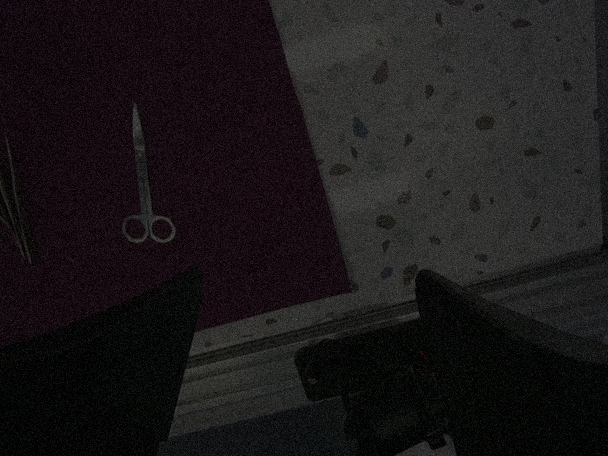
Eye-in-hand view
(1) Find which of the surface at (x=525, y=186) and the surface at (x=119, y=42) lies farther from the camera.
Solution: The surface at (x=525, y=186)
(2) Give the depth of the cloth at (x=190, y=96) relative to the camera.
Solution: 34.5cm
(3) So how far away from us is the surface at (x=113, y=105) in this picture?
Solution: 34.5cm
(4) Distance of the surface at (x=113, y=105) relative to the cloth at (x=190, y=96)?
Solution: 7.3cm
